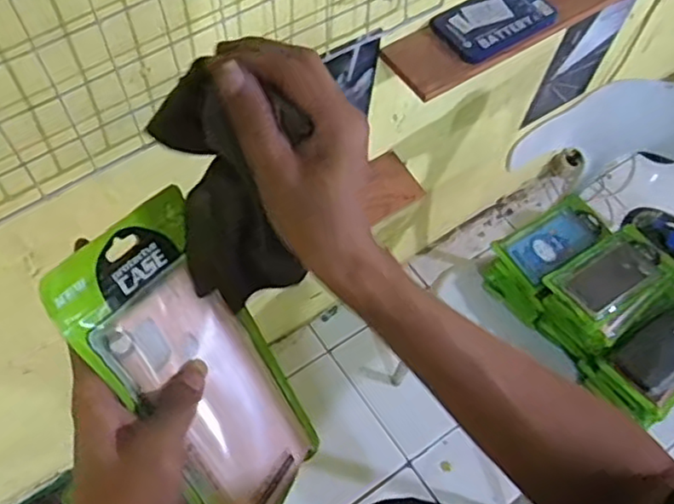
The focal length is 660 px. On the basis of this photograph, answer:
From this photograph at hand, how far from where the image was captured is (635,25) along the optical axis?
139.2cm

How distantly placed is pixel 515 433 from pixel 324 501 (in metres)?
1.07

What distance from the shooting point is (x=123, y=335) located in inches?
13.71

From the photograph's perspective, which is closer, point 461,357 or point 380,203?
point 461,357

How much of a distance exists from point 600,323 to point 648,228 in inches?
23.43

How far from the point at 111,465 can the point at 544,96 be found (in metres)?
1.28

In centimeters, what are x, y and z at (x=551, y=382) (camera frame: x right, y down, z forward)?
(12.8, 7.8, 40.0)

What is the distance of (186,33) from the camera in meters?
0.66

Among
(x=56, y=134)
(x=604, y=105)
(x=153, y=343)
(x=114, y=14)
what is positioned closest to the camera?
(x=153, y=343)

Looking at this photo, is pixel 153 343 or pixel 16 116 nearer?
pixel 153 343

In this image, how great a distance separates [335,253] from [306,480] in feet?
3.73

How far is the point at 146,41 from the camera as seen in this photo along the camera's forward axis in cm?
63.1

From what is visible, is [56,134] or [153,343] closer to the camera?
[153,343]

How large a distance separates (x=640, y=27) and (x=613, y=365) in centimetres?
78.2

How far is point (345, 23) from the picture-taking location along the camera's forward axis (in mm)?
805

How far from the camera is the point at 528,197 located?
1.80 meters

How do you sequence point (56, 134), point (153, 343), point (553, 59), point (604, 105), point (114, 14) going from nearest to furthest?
point (153, 343), point (114, 14), point (56, 134), point (604, 105), point (553, 59)

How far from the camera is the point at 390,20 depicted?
79.3cm

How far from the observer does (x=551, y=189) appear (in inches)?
70.80

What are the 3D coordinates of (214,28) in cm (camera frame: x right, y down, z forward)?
(-12.7, -23.1, 67.3)

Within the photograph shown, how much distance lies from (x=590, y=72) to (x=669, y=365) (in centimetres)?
70.9

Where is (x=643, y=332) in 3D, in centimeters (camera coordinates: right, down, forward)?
(47.4, 12.4, 103.8)

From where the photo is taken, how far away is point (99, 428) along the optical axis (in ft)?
1.06
